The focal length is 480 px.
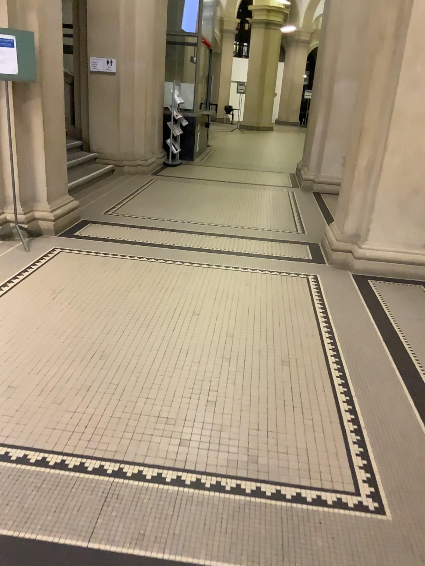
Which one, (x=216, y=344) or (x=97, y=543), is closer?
(x=97, y=543)

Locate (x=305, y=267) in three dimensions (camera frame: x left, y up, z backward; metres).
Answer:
(-0.86, 0.14, -4.46)

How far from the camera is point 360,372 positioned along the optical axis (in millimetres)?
2808

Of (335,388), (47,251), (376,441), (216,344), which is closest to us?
(376,441)

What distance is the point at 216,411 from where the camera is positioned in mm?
2387

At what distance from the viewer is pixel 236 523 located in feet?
5.84

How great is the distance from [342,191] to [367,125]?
2.27 feet

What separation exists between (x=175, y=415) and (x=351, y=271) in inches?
105

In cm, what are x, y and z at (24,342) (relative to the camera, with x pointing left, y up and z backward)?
(111, -35, -285)

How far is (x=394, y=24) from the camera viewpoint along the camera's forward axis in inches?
152

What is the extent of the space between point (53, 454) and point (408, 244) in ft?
11.7

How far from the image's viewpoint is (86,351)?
9.21 feet

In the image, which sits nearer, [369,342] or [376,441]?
[376,441]

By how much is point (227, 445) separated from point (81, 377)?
89 cm

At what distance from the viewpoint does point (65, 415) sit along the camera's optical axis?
7.41 ft

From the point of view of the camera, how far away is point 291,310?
3.54 meters

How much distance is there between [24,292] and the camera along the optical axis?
3.50 metres

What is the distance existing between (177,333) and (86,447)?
45.2 inches

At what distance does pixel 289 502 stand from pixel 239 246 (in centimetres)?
322

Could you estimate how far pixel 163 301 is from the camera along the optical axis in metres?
3.54

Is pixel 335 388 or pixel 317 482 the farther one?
pixel 335 388

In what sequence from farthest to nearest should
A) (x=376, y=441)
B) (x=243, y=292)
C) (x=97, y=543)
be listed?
(x=243, y=292)
(x=376, y=441)
(x=97, y=543)

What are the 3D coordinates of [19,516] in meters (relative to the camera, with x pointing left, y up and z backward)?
(0.68, -0.82, -1.71)
